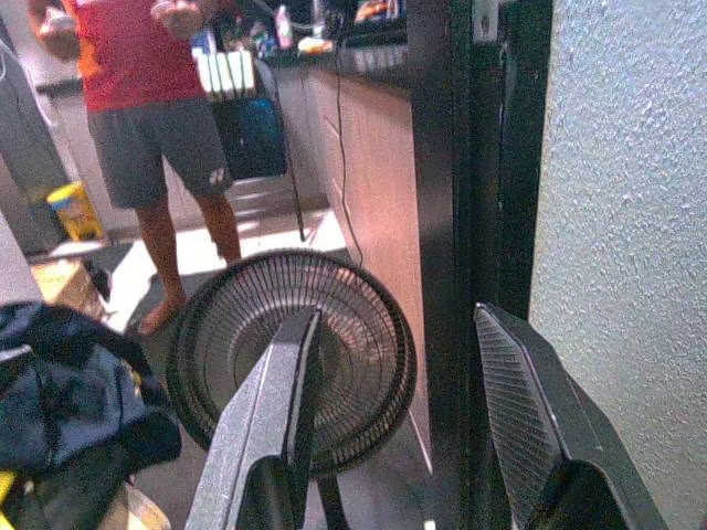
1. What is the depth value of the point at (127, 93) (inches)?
Roughly 44.9 inches.
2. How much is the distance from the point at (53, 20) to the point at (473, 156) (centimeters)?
Roughly 114.8 centimeters.
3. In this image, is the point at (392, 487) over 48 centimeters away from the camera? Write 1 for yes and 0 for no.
1
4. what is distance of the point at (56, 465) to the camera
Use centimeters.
Roughly 34.9 centimeters.
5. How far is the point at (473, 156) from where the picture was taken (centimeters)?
Roughly 27.3 centimeters.
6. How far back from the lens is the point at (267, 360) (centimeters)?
Roughly 8.3 centimeters.
